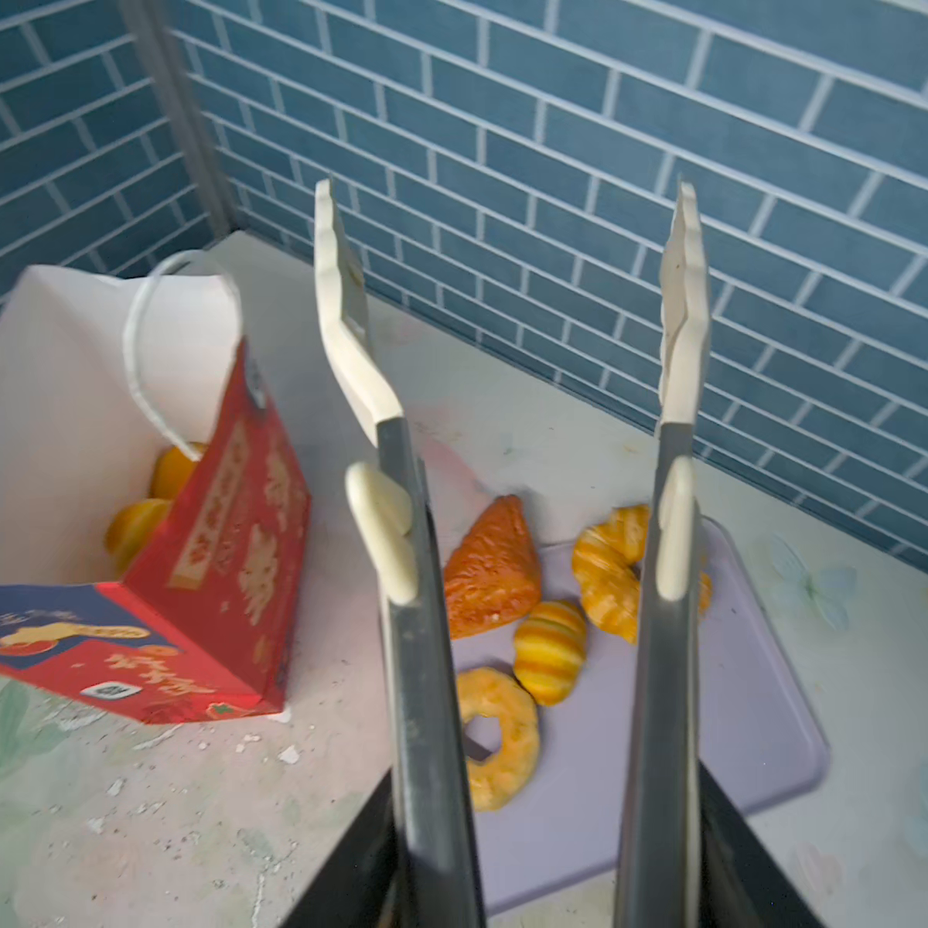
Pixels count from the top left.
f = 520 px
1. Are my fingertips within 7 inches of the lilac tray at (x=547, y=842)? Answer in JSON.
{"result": false}
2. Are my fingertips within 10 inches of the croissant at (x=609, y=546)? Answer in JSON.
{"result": false}
